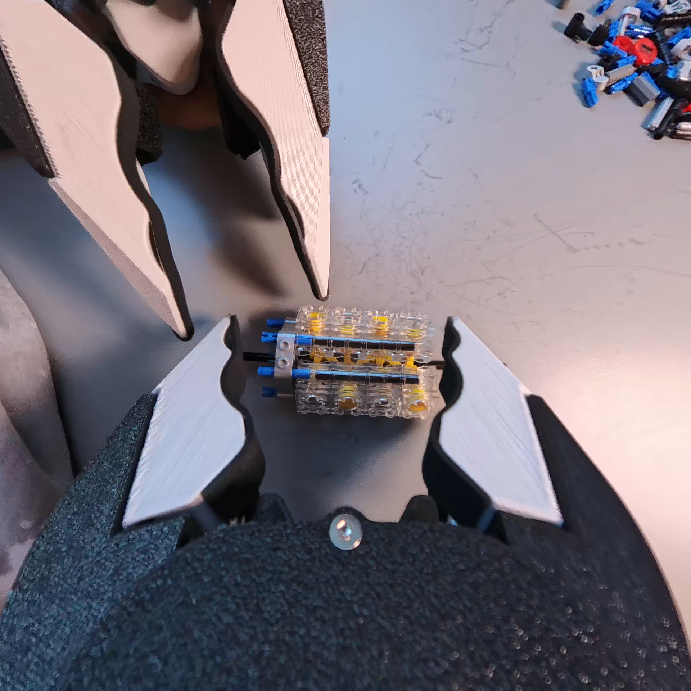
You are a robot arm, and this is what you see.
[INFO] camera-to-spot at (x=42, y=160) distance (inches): 3
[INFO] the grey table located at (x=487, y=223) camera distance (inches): 7
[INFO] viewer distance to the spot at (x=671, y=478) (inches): 6
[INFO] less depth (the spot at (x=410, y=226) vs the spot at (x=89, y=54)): spot at (x=89, y=54)
